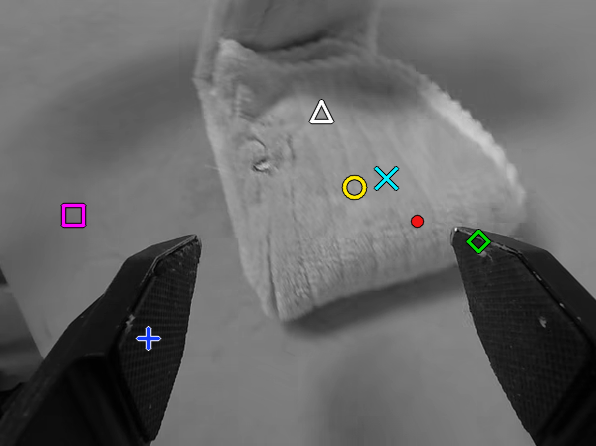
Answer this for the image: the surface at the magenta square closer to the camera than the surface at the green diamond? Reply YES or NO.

NO.

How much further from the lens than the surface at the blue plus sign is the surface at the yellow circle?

3.2in.

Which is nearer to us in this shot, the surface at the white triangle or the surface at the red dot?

The surface at the red dot.

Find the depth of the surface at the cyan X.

6.0in.

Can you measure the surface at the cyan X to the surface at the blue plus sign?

4.5in.

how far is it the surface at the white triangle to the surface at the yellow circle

2.0in.

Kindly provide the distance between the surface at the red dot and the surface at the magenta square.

7.6in.

